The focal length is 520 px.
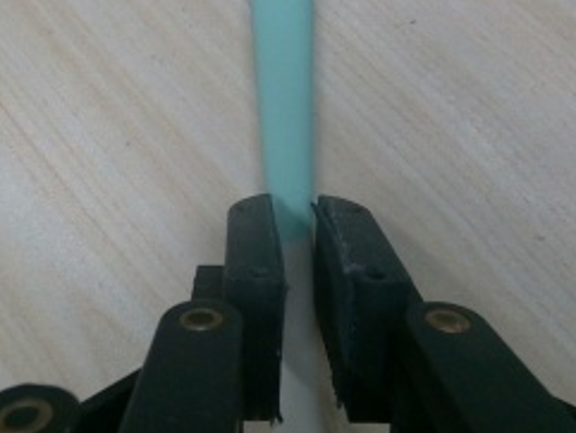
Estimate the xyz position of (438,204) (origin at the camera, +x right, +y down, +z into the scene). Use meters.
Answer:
(0.032, -0.003, 0.114)

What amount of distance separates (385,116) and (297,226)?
0.038 metres

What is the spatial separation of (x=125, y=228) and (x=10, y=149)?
34 mm

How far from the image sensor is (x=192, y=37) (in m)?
0.120

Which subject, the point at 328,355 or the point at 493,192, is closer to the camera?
the point at 328,355

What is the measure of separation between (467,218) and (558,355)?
0.033 m

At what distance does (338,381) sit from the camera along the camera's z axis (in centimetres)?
7.8

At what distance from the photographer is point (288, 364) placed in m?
0.104

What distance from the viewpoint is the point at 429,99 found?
0.117m

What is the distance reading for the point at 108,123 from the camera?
11.8 centimetres

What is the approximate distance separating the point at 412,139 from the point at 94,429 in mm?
86

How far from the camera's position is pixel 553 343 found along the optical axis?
0.363 ft

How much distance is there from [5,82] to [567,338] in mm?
138

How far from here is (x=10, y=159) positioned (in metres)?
0.117

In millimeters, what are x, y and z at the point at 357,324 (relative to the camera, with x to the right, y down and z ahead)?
(9, 15, 73)

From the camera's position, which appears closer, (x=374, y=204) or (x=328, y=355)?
(x=328, y=355)

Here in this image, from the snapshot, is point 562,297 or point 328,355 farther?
point 562,297

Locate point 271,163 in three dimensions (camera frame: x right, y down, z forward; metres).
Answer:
(-0.003, -0.010, 0.101)

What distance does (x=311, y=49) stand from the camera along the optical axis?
0.109m

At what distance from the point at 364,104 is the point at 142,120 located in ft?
0.166

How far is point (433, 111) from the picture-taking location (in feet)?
0.382
